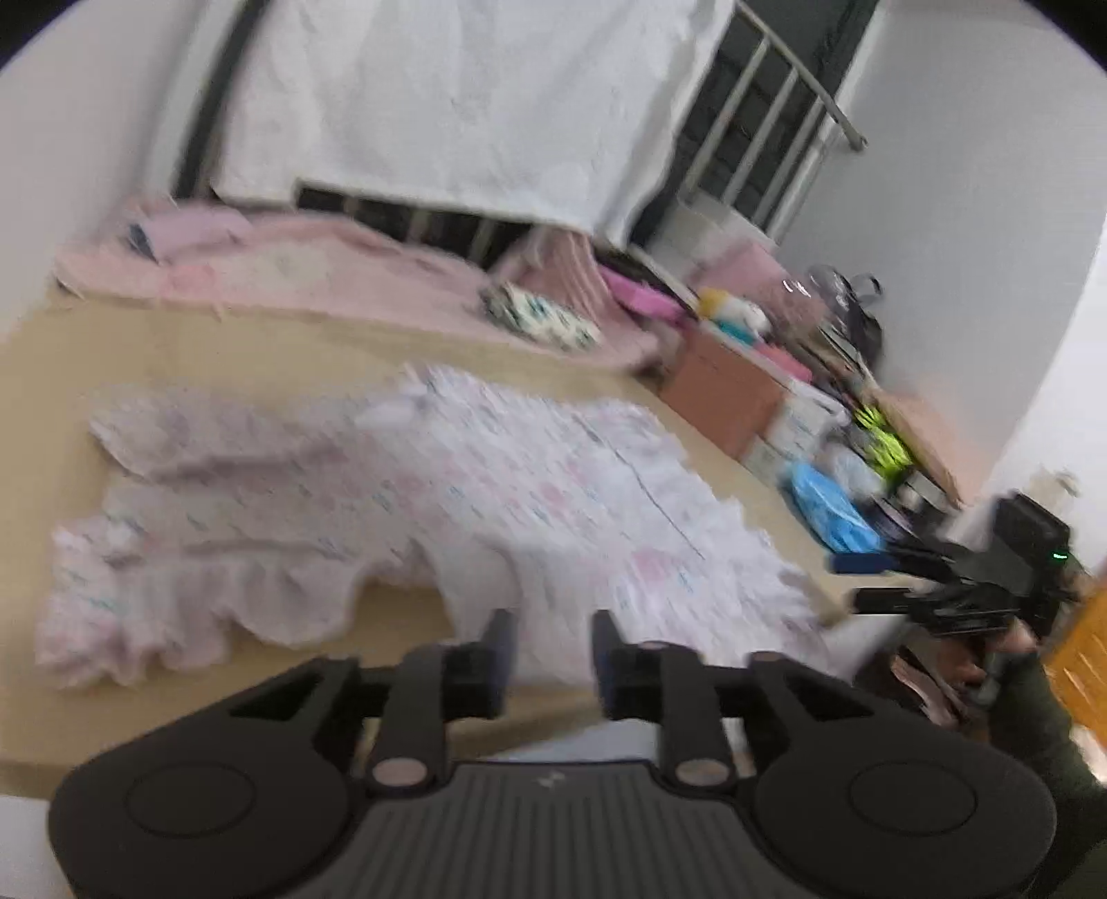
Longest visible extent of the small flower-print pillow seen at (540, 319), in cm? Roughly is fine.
Looks like 18 cm.
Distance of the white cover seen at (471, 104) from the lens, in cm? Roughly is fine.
The white cover seen at (471, 104) sits about 62 cm away.
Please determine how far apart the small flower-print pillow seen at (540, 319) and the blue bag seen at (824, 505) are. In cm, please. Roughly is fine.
That's roughly 45 cm.
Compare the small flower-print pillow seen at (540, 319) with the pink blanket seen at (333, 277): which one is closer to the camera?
The pink blanket, by the look of it.
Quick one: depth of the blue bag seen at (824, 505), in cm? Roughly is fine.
About 58 cm from the camera.
